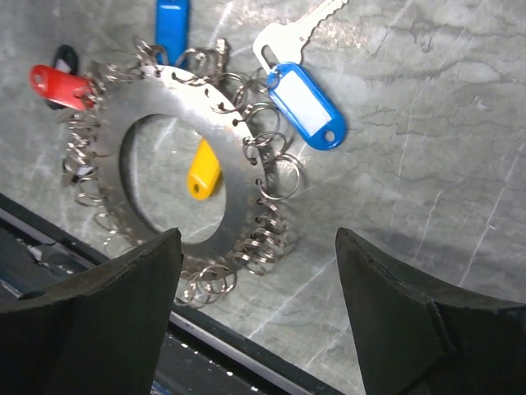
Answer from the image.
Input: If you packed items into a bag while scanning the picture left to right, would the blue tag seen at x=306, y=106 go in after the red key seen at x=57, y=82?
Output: yes
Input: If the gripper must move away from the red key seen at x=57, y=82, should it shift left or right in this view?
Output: right
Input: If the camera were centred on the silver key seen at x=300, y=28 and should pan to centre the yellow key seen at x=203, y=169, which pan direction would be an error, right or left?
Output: right
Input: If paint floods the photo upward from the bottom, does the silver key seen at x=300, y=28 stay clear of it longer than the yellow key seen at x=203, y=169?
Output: yes
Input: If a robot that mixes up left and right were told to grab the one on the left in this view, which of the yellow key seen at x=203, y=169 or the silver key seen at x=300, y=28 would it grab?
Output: the silver key
